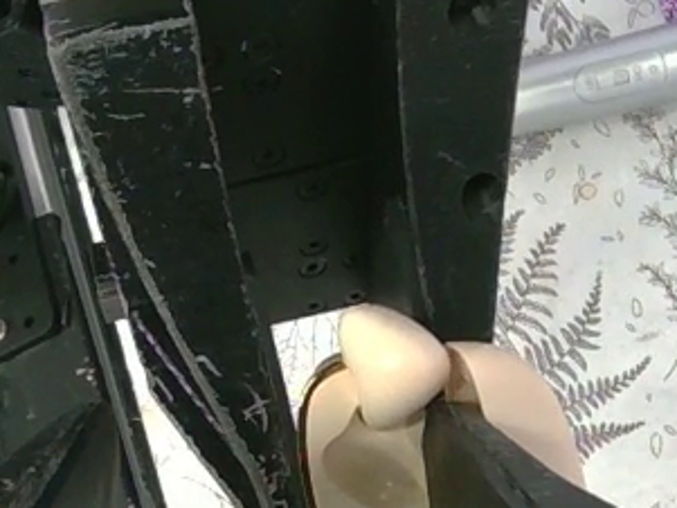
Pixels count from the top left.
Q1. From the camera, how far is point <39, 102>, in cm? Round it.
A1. approximately 29 centimeters

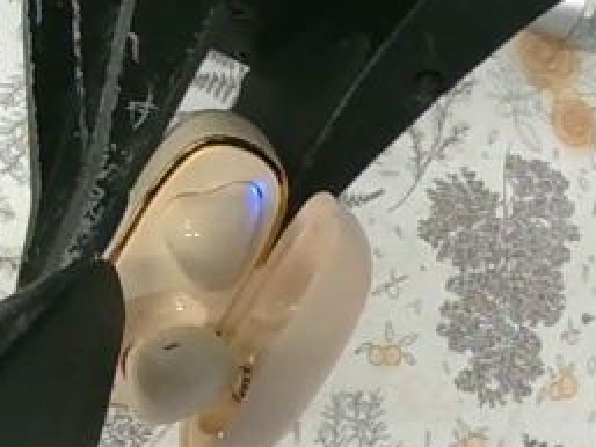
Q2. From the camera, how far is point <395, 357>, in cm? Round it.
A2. approximately 49 centimeters

